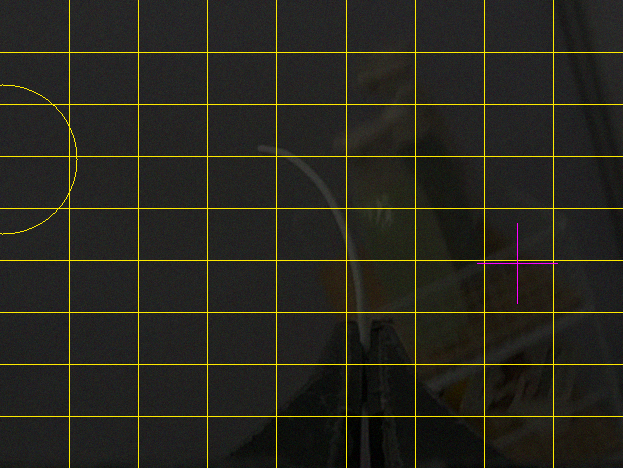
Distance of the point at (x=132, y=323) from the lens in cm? 81.2 cm
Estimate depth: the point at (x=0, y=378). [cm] 78.2 cm
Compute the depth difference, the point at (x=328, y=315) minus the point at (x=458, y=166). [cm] 22.0 cm
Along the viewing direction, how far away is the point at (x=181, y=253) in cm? 80.9 cm
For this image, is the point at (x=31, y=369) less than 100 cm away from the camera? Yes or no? yes
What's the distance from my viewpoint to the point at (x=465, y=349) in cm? 51.9 cm
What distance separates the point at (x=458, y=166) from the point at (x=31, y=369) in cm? 53.4 cm
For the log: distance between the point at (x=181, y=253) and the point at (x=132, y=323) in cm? 10.2 cm
